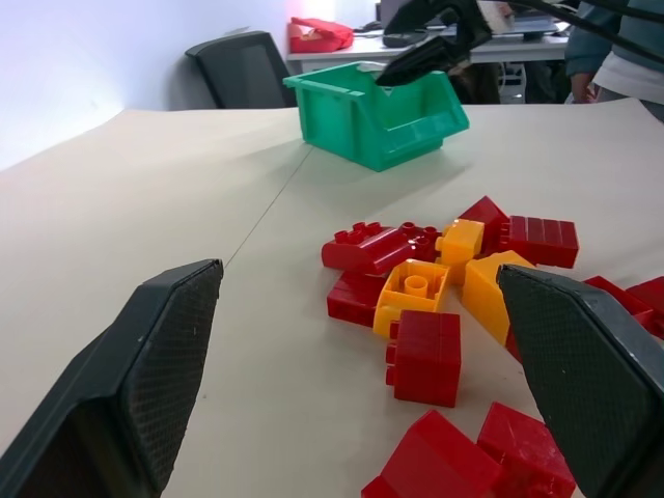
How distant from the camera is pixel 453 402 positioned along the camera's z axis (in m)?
0.21

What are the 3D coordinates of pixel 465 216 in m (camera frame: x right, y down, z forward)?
(0.107, -0.028, 0.326)

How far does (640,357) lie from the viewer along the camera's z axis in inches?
2.41

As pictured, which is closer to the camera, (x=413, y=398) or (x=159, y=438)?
(x=159, y=438)

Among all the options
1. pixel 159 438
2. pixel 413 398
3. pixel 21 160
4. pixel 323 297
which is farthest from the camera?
pixel 21 160

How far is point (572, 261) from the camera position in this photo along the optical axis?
0.28m

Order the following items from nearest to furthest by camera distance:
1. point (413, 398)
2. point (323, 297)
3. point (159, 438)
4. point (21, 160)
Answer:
point (159, 438) → point (413, 398) → point (323, 297) → point (21, 160)

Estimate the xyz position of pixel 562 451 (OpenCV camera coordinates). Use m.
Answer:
(0.043, 0.037, 0.075)

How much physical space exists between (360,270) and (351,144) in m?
0.26

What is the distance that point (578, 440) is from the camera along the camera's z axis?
0.07 m

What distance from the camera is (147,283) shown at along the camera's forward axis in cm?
7.6

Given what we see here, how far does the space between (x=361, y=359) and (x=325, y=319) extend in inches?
1.85

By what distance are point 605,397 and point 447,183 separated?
0.42 meters

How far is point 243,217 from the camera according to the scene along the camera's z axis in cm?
43.0

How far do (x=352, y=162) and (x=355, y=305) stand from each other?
30.9 cm

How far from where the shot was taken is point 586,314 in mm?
70

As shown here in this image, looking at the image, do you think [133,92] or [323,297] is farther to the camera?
[133,92]

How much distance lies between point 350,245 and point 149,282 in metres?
0.22

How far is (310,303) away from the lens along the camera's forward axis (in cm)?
30.3

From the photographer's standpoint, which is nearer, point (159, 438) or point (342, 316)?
point (159, 438)

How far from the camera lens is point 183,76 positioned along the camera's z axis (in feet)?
3.11

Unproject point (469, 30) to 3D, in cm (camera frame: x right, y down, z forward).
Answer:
(11.9, -19.1, 34.9)
